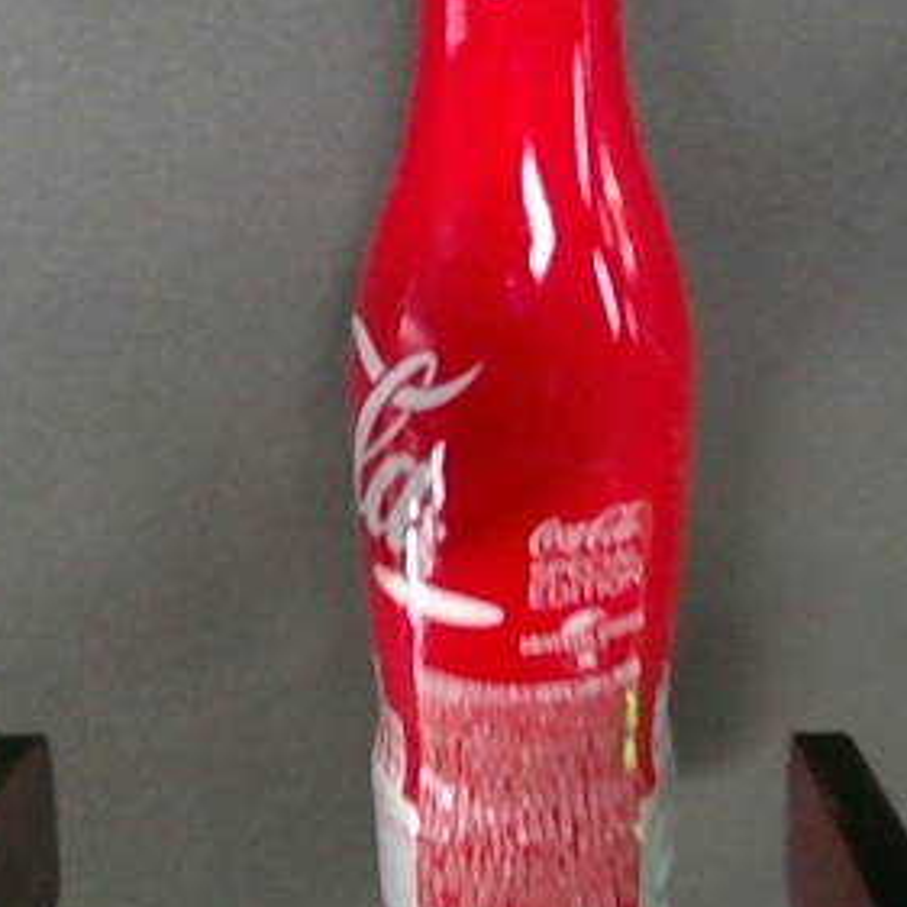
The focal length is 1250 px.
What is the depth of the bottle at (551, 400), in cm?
17.9
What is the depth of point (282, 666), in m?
0.231
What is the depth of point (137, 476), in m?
0.217
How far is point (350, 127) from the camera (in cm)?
20.0
